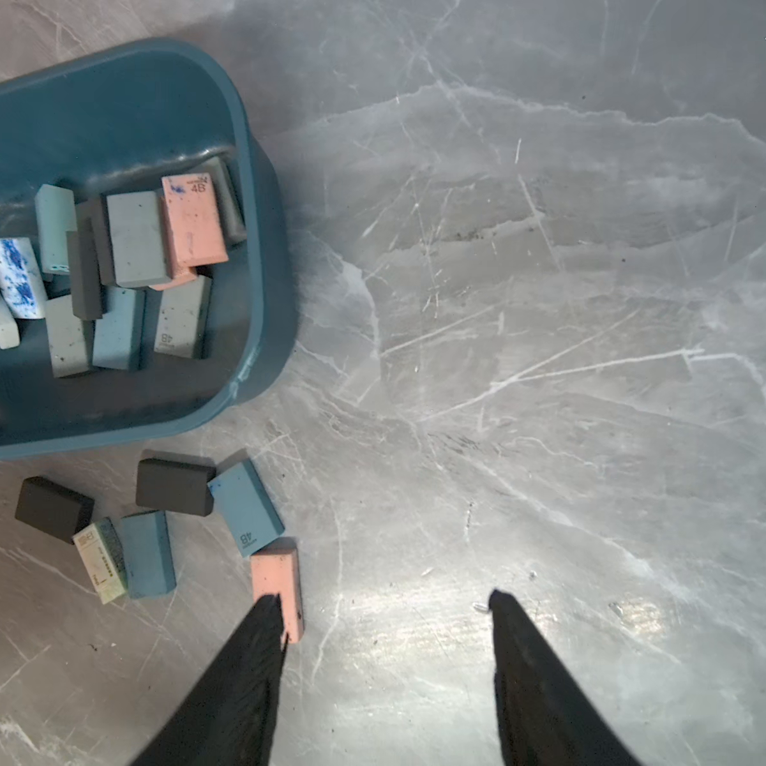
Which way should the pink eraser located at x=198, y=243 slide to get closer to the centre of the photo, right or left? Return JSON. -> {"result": "right"}
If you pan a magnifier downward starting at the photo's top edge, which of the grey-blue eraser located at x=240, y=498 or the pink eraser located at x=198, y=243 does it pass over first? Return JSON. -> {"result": "the pink eraser"}
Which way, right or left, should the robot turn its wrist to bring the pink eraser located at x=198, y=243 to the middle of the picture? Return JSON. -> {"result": "left"}
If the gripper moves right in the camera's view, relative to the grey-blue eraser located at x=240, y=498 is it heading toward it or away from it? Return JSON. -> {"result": "away from it"}
